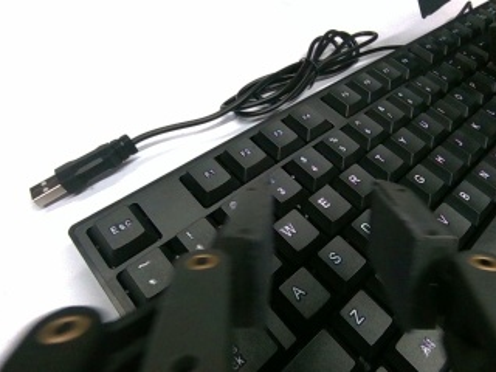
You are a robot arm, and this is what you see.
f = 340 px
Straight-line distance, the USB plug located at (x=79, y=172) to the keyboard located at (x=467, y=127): 18.8 centimeters.
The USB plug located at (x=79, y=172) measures 1.2 centimeters across.
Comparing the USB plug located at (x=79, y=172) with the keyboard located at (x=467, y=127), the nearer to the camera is the USB plug.
